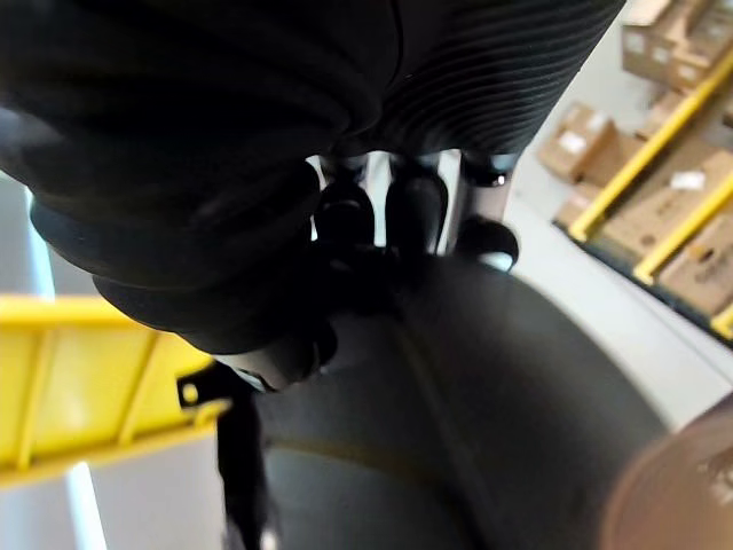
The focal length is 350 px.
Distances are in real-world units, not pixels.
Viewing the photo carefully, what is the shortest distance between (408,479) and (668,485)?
69 mm

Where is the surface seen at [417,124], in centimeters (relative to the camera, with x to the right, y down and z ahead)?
(1.3, -3.6, 7.7)

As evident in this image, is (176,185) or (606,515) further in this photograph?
(606,515)

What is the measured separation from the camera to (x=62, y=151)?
41mm

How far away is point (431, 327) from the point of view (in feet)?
0.32

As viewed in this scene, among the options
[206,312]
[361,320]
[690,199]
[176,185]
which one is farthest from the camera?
[690,199]

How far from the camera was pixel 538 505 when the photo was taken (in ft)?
0.25

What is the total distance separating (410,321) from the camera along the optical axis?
0.10m

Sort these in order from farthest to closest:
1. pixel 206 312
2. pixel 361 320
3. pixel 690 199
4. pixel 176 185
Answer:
pixel 690 199 > pixel 361 320 > pixel 206 312 > pixel 176 185

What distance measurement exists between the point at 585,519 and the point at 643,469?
0.084 feet

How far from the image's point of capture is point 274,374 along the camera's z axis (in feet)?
0.32

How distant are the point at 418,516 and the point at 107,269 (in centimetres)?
8.0

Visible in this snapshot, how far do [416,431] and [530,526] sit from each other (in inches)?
1.19

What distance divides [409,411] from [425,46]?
0.08m

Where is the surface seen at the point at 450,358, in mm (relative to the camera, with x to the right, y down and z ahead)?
(25, 19, 94)

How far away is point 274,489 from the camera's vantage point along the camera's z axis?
9.6cm

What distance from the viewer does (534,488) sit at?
0.08m

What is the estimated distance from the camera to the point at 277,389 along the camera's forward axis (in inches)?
4.13

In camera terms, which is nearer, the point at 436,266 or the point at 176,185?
the point at 176,185

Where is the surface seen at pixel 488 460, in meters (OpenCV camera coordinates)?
(0.030, 0.039, 0.080)

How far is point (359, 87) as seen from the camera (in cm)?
5.5

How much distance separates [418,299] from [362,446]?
0.143 ft

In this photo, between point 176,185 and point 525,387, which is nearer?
point 176,185
